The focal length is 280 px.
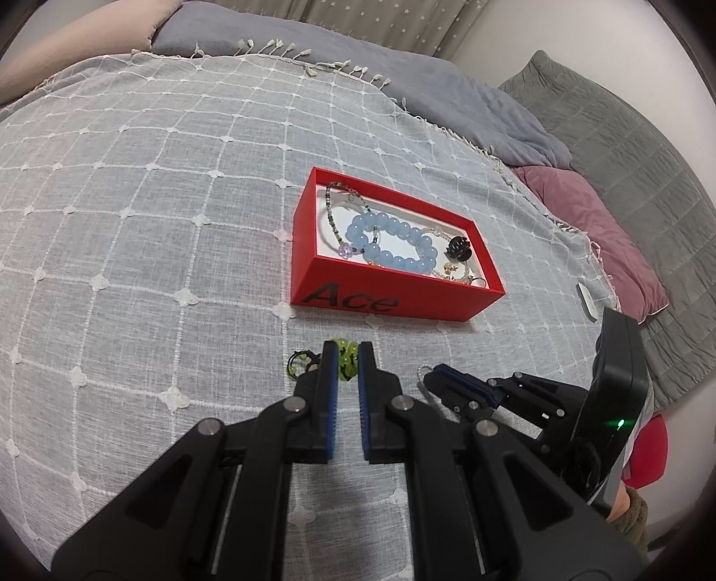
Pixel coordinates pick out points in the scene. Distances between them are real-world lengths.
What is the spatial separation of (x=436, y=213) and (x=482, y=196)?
253 mm

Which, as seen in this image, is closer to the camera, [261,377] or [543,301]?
[261,377]

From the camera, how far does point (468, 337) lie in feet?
0.82

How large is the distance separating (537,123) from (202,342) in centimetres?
137.6

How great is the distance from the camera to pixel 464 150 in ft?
1.95

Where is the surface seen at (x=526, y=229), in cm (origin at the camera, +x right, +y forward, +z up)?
(37.4, 47.7, 10.8)

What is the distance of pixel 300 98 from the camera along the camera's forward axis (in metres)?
0.41

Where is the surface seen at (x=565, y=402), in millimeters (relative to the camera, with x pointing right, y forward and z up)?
(157, 136, -87)

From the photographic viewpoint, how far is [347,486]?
0.463 ft

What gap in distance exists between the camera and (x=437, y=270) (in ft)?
0.76

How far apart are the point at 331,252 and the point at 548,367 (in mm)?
324

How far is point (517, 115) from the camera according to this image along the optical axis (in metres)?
0.85

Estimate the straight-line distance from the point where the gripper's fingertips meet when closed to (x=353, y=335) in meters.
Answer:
0.07

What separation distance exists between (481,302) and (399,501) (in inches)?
7.02

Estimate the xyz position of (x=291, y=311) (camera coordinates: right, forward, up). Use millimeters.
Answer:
(-40, 195, -21)

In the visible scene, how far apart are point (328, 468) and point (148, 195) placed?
0.26 meters

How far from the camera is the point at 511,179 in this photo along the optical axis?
2.135 feet

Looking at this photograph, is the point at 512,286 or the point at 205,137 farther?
the point at 512,286

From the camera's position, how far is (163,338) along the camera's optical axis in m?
0.14

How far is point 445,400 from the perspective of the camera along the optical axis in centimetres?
17.9

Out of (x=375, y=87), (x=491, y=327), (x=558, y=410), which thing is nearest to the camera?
(x=558, y=410)

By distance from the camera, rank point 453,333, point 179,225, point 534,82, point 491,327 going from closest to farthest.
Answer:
point 179,225 → point 453,333 → point 491,327 → point 534,82

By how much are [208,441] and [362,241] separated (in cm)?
17.0

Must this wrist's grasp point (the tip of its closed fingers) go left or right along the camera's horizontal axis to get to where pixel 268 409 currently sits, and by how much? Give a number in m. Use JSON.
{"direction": "left", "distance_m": 0.024}

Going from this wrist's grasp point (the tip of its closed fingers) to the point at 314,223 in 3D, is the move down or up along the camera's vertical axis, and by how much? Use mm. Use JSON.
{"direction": "up", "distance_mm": 72}

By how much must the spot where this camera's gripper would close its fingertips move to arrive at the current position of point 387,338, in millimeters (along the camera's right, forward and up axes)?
(33, 84, -11)

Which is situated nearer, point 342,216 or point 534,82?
point 342,216
